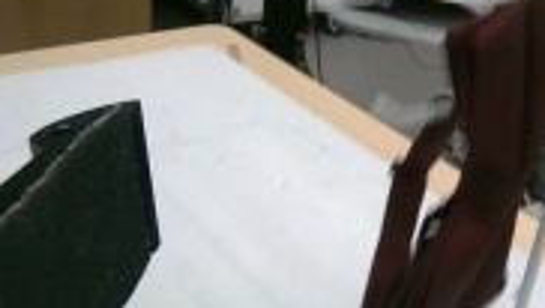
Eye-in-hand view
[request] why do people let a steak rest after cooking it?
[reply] resting helps the meat hold on to its juices when you cut it.
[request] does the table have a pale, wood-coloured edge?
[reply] yes, there's a light tan edge running around the table.
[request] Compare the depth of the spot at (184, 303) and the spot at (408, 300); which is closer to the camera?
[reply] the spot at (408, 300)
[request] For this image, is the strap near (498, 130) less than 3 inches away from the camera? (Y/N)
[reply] N
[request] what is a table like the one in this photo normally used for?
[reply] it's normally used as a flat surface for working on or putting things on.
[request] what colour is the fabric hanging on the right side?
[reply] it's a dark reddish brown, kind of maroon.
